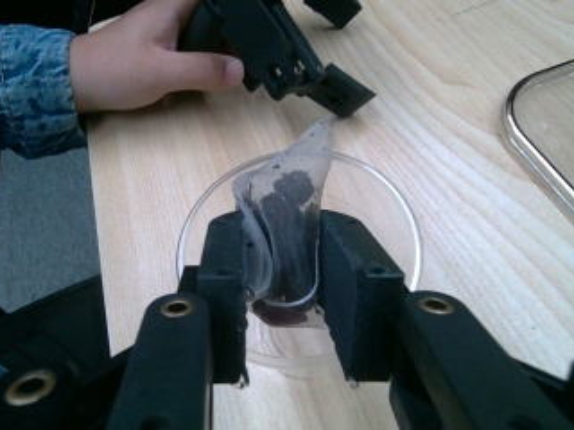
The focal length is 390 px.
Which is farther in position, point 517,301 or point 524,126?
point 524,126

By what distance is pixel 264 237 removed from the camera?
0.101 m

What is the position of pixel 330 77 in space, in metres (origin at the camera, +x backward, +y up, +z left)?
(-0.228, 0.079, -0.025)

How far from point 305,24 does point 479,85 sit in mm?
141

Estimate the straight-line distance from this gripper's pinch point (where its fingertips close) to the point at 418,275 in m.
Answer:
0.116

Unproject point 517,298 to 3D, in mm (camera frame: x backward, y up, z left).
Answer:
(-194, -39, -108)

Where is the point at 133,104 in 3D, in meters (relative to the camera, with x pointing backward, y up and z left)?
(-0.258, 0.076, 0.105)

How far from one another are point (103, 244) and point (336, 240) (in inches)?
7.25

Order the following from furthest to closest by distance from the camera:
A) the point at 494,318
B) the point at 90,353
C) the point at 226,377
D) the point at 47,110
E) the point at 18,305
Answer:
the point at 18,305 > the point at 90,353 > the point at 47,110 > the point at 494,318 > the point at 226,377

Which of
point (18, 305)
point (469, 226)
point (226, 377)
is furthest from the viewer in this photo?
point (18, 305)

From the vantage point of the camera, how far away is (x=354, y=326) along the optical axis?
0.079m

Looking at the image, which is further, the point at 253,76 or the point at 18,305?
the point at 18,305

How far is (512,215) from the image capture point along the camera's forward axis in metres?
0.217

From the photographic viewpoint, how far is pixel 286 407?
176 mm

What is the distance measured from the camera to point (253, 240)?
10.1 centimetres

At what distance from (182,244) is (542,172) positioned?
205mm

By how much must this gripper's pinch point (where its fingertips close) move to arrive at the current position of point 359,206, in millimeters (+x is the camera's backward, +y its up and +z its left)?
(-114, 11, -43)

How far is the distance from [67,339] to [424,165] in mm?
321

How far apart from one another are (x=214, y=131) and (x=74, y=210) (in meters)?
0.943

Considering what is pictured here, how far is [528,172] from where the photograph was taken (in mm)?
229

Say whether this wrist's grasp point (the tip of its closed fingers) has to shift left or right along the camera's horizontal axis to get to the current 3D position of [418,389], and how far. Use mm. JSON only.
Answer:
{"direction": "right", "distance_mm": 25}

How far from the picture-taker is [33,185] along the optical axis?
1.097 meters

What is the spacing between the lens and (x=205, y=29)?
23.9cm

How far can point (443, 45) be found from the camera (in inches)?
11.41

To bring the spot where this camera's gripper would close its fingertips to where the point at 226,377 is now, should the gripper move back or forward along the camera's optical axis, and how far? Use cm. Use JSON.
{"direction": "back", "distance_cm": 3.6}

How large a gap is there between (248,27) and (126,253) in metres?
0.145

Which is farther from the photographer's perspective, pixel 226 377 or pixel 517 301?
pixel 517 301
